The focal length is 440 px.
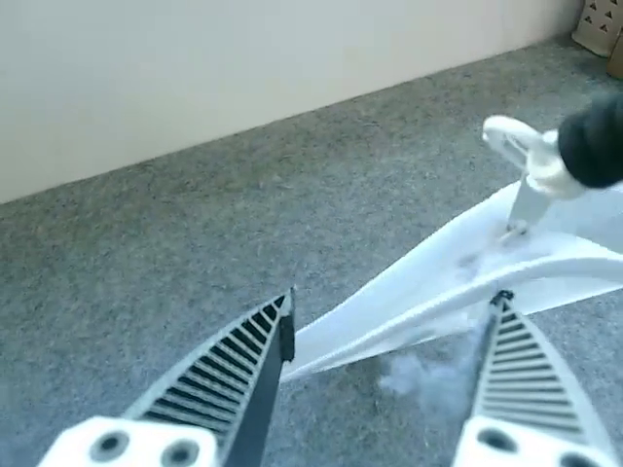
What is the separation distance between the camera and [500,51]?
1.912 ft

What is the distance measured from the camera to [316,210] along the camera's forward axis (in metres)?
0.421

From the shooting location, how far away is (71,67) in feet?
1.335

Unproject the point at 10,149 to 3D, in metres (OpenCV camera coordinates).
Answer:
(-0.301, -0.084, 0.439)

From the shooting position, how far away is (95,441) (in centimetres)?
7.3

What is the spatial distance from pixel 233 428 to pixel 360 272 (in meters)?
0.293

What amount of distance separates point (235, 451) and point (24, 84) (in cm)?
44.4

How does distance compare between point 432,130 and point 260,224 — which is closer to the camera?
point 260,224

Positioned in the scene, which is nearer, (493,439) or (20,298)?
(493,439)

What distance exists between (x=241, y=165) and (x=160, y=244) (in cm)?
12.3

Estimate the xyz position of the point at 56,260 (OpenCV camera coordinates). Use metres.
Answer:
(-0.239, 0.025, 0.414)

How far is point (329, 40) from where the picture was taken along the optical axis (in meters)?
0.484

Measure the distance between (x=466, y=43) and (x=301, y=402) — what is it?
479 millimetres

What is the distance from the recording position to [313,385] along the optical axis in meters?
0.311

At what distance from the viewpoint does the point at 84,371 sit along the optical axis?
1.107ft

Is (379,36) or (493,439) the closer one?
(493,439)

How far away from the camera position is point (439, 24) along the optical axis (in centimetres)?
52.4
